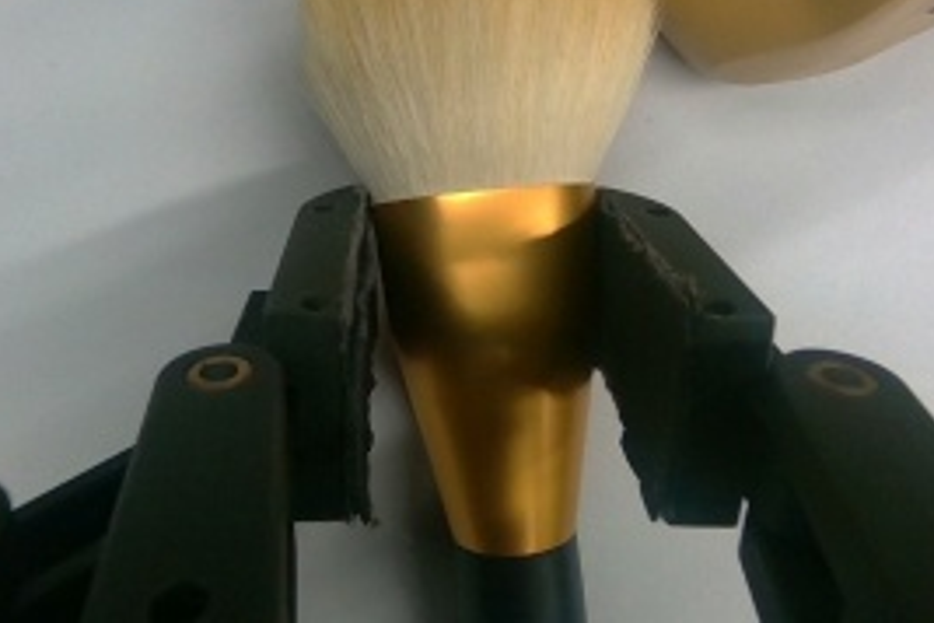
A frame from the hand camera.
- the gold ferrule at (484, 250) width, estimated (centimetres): 2
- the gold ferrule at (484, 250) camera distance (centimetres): 8
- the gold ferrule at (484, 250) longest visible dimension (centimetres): 4
